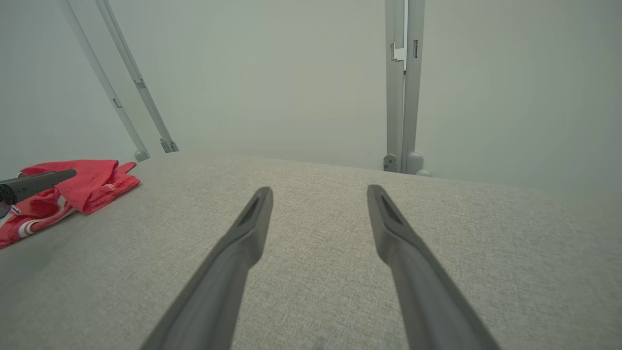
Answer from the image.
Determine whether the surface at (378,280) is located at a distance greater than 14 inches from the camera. no
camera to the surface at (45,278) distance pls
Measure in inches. It's roughly 10.3 inches from the lens.
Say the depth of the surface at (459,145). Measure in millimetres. Looks like 552 millimetres.
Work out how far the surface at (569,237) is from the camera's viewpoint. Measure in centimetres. Looks like 19.8 centimetres.
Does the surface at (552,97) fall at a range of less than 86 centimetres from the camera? yes
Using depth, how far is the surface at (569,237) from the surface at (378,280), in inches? Roughly 6.9 inches in a straight line.
